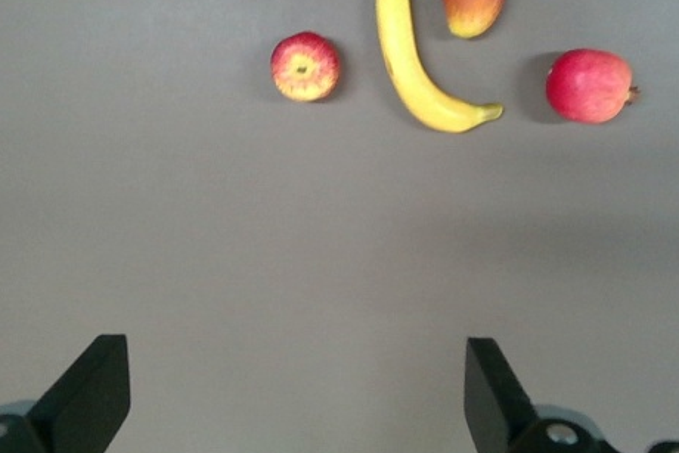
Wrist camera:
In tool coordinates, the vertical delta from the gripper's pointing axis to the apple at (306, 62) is 4.5 inches up.
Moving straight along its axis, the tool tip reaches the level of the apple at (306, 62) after 16.8 inches.
